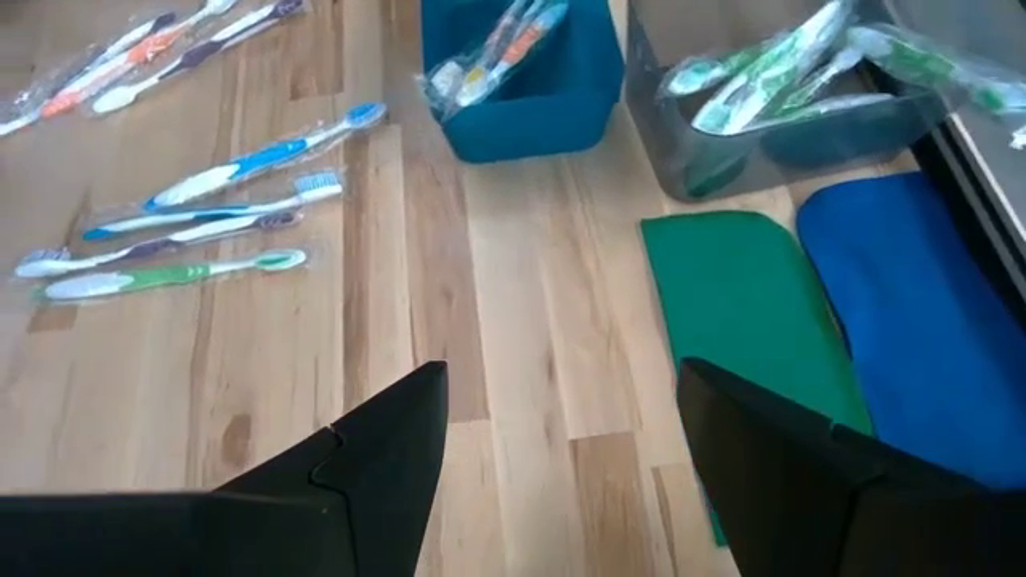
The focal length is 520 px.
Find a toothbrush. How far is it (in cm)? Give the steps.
Position in the image: (250, 165)
Edge pixels: (145, 210), (386, 108)
Size in the image = sqrt((386 - 145)^2 + (210 - 108)^2) = 262 px
Actual size: about 18.7 cm
Distance = focal length * actual size / size in the image = 520 * 18.7 / 262 = 37.1 cm
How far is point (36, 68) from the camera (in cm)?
44.0
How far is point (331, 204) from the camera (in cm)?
37.2
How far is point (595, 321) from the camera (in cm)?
32.8
